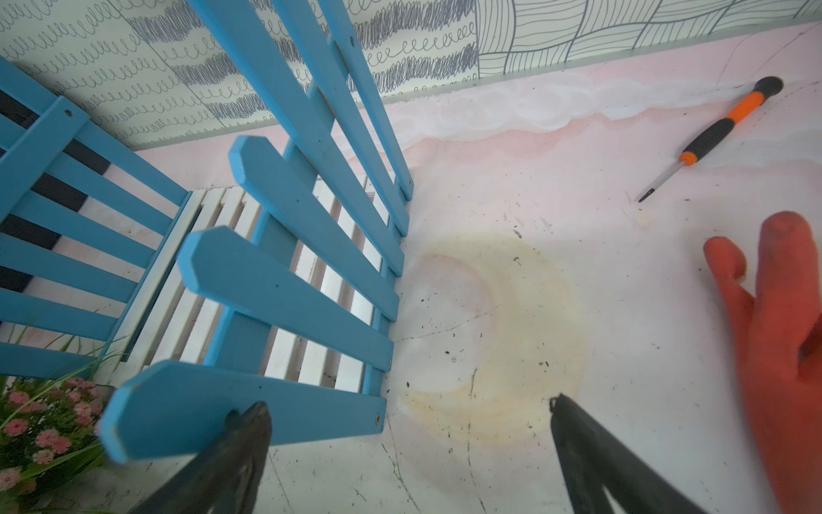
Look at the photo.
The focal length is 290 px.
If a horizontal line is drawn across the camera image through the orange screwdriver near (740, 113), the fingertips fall below it.
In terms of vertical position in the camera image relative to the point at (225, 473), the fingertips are further up.
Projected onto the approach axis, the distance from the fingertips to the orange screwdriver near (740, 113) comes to 184 millimeters.
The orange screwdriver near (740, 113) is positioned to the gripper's right.
